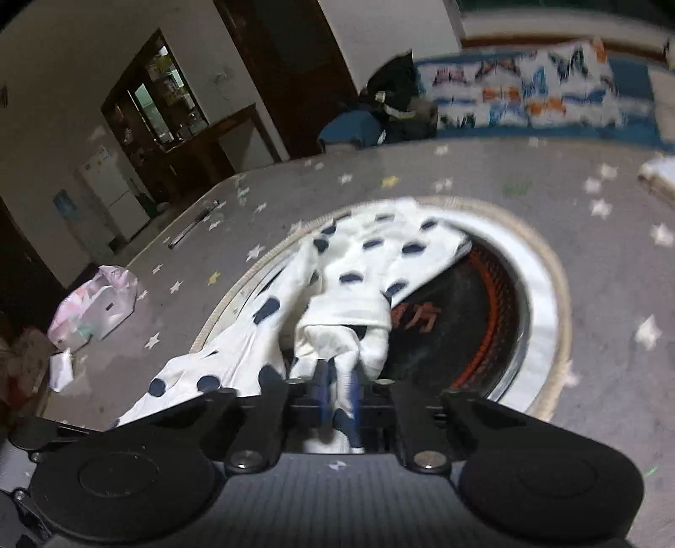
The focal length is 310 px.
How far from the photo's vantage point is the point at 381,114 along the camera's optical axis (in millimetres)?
1348

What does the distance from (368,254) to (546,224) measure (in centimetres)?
16.5

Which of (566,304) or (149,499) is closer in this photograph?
(149,499)

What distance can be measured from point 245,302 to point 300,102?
2.53 metres

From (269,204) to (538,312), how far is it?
1.348 ft

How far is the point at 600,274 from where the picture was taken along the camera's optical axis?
0.17m

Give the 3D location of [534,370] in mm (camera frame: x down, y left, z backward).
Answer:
(45, -112, -150)

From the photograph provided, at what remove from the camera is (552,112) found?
108.0cm

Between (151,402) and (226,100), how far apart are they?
301.3cm

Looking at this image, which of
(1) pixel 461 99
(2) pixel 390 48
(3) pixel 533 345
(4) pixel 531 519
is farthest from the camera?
(2) pixel 390 48

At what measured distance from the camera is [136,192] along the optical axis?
383.5 centimetres

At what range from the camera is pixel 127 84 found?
280.8 centimetres

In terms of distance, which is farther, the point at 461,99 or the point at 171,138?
the point at 171,138

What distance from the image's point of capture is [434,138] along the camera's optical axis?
1.31 m

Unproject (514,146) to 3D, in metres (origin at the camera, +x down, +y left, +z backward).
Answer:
(-0.198, -0.240, -0.346)

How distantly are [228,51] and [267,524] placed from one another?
3005mm

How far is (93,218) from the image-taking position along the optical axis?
345.9 cm

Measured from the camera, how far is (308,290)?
20.9cm

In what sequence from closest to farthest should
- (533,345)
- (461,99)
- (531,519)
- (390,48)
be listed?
(531,519), (533,345), (461,99), (390,48)

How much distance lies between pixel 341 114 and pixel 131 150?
13.482 feet

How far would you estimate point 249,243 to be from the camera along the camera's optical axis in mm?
395

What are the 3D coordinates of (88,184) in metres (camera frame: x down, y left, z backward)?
(-1.485, 3.444, -3.127)

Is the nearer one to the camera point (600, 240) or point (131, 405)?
point (600, 240)
